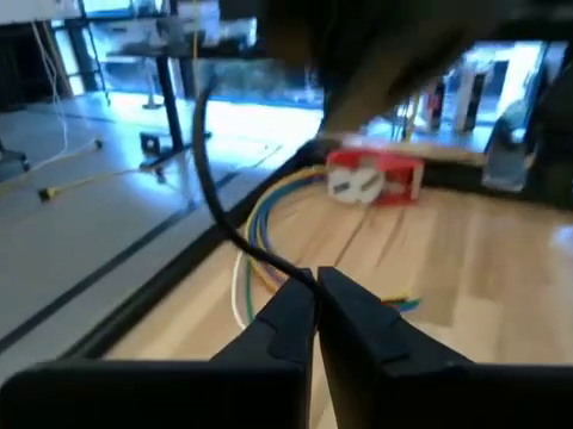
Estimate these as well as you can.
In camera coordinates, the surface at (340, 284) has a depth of 88 millimetres.
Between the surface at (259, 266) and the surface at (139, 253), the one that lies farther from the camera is the surface at (139, 253).
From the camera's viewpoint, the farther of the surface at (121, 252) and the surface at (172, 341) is the surface at (121, 252).
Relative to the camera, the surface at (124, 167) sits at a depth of 2827 millimetres.
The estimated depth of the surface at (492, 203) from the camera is 545 millimetres.
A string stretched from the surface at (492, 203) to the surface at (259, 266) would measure 343 millimetres.
